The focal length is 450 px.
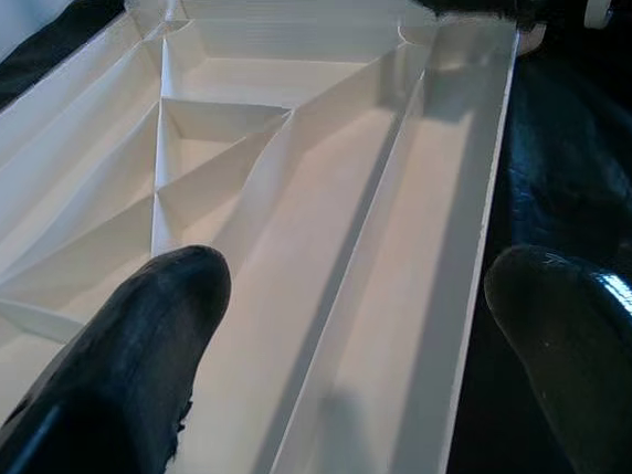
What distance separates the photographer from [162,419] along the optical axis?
71 millimetres

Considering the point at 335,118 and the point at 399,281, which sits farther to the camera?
the point at 335,118

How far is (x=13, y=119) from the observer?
28.9 centimetres

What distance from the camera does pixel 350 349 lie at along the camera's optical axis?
17.8 centimetres

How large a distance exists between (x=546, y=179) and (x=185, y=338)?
8.73 inches

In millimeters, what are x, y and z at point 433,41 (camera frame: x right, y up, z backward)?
(76, 126, -293)

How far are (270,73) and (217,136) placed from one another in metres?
0.083

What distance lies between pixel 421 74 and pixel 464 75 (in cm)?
3.3

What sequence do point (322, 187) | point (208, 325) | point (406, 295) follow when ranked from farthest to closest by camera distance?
1. point (322, 187)
2. point (406, 295)
3. point (208, 325)

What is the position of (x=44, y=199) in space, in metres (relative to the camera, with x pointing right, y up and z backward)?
(-0.154, 0.021, -0.258)

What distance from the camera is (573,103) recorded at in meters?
0.279

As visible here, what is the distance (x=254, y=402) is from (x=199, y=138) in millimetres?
178

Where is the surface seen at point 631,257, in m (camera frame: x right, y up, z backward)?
(0.145, -0.010, -0.207)

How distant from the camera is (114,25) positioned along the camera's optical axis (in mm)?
360

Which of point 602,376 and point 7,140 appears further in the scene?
point 7,140

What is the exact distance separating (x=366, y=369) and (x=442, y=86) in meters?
0.192

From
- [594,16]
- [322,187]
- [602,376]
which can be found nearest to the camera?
[602,376]

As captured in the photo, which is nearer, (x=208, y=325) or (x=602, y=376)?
(x=602, y=376)

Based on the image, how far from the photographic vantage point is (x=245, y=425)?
0.517 feet

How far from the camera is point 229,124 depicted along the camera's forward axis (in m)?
0.269

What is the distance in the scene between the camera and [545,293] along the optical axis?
8.1 cm

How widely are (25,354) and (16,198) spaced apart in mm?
101

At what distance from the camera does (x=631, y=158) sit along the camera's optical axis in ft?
0.807
